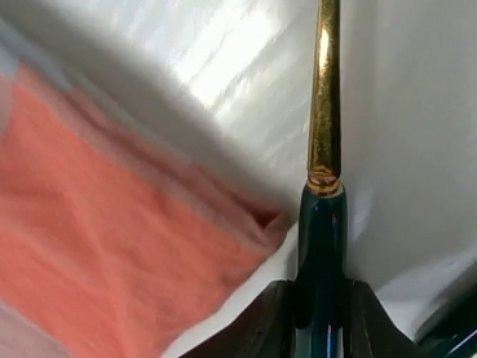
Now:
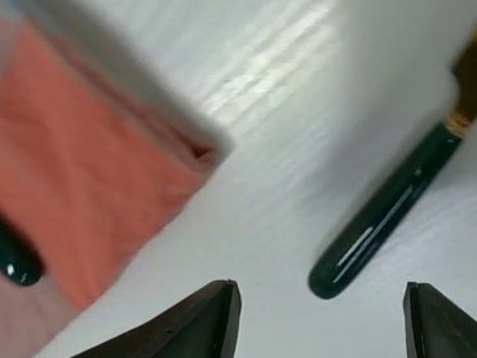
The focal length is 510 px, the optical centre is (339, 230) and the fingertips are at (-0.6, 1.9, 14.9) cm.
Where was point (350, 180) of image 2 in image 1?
[464, 246]
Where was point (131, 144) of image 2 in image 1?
[178, 220]
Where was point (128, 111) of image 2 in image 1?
[171, 179]
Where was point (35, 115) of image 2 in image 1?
[48, 188]
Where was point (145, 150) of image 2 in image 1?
[197, 227]
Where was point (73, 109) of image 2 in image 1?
[97, 180]
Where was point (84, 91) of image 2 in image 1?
[111, 156]
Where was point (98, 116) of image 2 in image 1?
[133, 188]
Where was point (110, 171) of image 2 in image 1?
[151, 252]
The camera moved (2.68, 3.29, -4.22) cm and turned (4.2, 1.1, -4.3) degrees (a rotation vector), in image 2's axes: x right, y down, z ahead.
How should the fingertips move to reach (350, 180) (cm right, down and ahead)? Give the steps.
Same point in image 1: (464, 246)
Lens distortion: small
With the camera's turn undone = (464, 246) rotated by (-4.2, -1.1, 4.3) degrees = (451, 292)
Parallax in y = 292 - 180 = 112 px
Pixels from centre = 292 - 230 = 62 px
Depth = (focal length × move down - pixels from centre × move ahead) / parallax = (510 × 3.29 - 62 × (-4.22)) / 112 = (1677.9 - (-261.64)) / 112 = 1939.54 / 112 = 17.3 cm
Right of the camera = (x - centre x) × depth / focal length = (350 - 339) × 17.3 / 510 = 0.4 cm
Down from the camera = (y - centre y) × depth / focal length = (180 - 230) × 17.3 / 510 = -1.7 cm
Offset = (right, down, depth) - fingertips = (0.4, -1.7, 17.3) - (-0.6, 1.9, 14.9) = (1.0, -3.6, 2.4) cm
If I closed now, would that point be between the fingertips? no
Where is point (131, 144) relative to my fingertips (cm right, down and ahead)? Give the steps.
Same point in image 1: (178, 220)
Lens distortion: small
With the camera's turn undone = (178, 220) rotated by (-4.2, -1.1, 4.3) degrees = (167, 245)
Parallax in y = 245 - 144 = 101 px
Pixels from centre = 245 - 230 = 15 px
Depth = (focal length × move down - pixels from centre × move ahead) / parallax = (510 × 3.29 - 15 × (-4.22)) / 101 = (1677.9 - (-63.3)) / 101 = 1741.2 / 101 = 17.2 cm
Right of the camera = (x - centre x) × depth / focal length = (131 - 339) × 17.2 / 510 = -7.0 cm
Down from the camera = (y - centre y) × depth / focal length = (144 - 230) × 17.2 / 510 = -2.9 cm
Offset = (right, down, depth) - fingertips = (-7.0, -2.9, 17.2) - (-0.6, 1.9, 14.9) = (-6.4, -4.8, 2.3) cm
If I closed now, would that point be between the fingertips? no
